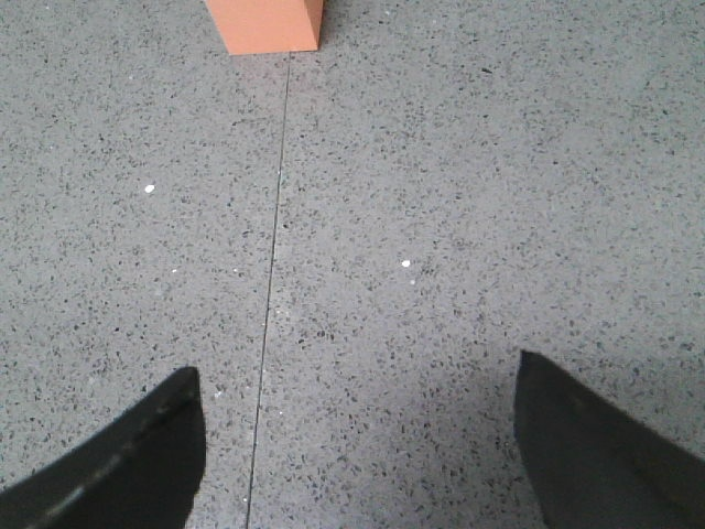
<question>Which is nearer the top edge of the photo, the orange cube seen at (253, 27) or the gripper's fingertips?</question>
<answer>the orange cube seen at (253, 27)</answer>
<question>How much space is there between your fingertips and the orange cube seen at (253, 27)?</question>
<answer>~291 mm</answer>
